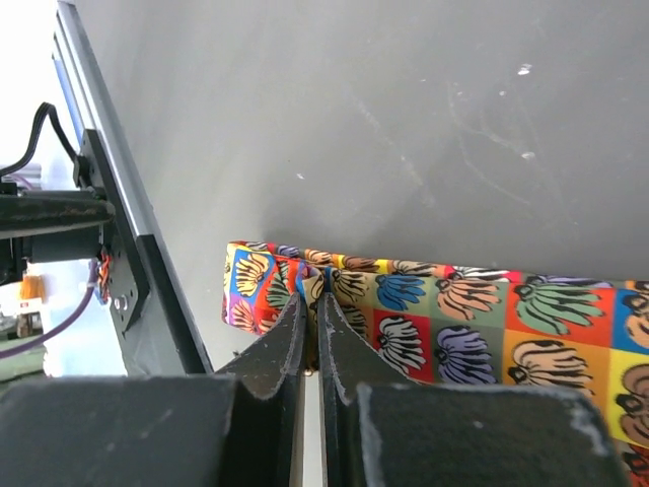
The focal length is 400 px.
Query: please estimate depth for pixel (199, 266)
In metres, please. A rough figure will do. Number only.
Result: 0.25
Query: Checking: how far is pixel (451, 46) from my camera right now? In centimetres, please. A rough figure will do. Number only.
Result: 11
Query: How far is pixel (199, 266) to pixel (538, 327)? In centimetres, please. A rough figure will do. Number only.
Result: 20
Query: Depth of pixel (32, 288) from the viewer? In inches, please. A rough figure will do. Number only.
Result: 28
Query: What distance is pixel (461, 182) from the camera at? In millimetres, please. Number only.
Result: 115
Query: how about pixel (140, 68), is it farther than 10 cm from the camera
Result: yes
